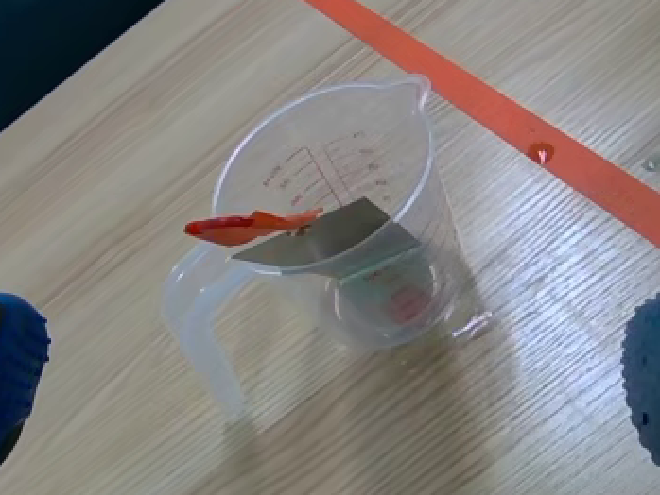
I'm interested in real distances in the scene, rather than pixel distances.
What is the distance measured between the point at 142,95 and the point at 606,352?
37.7 cm

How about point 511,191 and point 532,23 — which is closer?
point 511,191

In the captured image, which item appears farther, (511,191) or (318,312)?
(511,191)

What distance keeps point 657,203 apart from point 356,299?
5.29 inches

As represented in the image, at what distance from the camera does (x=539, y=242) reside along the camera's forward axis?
1.096ft

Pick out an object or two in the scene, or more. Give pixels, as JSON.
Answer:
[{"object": "clear cup", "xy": [347, 206]}]

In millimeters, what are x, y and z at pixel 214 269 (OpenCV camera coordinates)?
(-46, 9, 292)

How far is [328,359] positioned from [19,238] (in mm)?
270

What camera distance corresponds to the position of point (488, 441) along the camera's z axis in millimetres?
290

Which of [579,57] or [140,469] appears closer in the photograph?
[140,469]

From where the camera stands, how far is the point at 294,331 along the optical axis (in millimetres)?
359

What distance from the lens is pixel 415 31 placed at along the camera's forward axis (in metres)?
0.457

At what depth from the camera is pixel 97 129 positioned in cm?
53.9

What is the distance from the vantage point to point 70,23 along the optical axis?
62.4 cm

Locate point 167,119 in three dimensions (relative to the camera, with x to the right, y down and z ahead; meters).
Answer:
(-0.112, -0.087, 0.508)

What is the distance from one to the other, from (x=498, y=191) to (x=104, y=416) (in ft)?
0.745

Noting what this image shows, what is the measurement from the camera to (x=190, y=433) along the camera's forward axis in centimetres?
34.8

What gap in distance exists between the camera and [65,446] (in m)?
0.373
